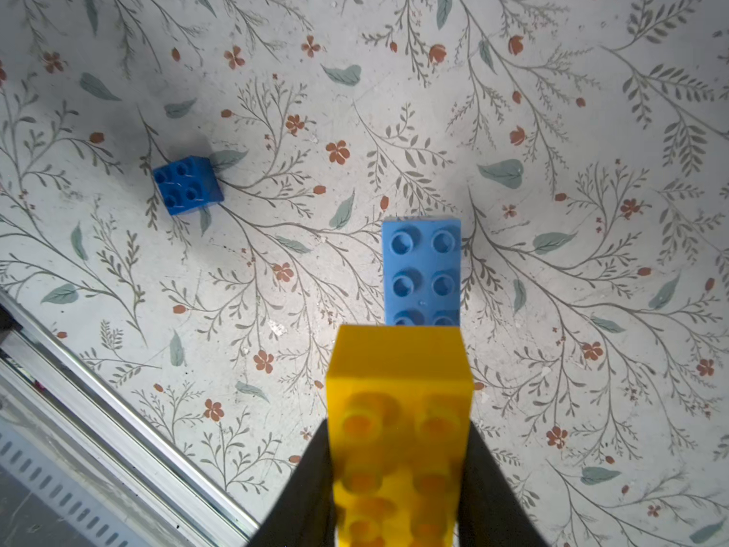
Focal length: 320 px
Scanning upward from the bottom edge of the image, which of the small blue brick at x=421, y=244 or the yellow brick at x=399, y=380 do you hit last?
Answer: the small blue brick
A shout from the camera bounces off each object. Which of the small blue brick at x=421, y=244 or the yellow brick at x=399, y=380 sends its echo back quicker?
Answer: the yellow brick
